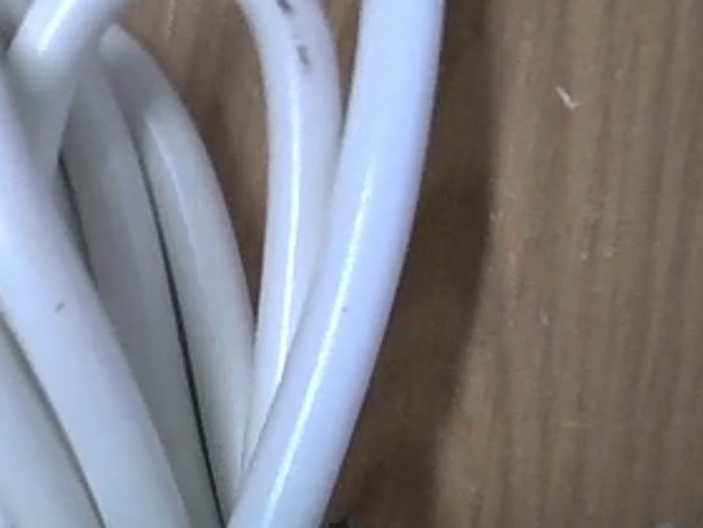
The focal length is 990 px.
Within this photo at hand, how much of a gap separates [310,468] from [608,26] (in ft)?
0.196

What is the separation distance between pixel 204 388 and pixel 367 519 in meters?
0.028

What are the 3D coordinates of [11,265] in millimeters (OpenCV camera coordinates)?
(-26, 0, 74)

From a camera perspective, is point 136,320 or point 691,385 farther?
point 691,385

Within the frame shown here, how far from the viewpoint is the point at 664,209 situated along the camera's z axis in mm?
113

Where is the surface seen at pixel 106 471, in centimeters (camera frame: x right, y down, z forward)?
(-2.0, 1.7, 7.9)

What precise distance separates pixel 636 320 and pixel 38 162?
0.224 ft

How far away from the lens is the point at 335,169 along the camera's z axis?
0.293 feet

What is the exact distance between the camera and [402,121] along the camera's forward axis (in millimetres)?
85

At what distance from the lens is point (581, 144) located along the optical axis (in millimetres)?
112

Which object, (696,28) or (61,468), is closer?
(61,468)

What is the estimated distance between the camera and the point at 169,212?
0.097 m

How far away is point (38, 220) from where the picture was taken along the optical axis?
0.075 meters

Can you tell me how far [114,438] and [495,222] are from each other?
0.051 m

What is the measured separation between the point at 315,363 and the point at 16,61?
0.118 ft

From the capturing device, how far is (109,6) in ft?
0.270

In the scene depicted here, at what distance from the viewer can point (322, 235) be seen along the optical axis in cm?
8.9

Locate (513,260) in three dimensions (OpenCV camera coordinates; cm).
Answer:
(1.7, 0.0, 11.2)

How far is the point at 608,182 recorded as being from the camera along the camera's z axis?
0.369ft
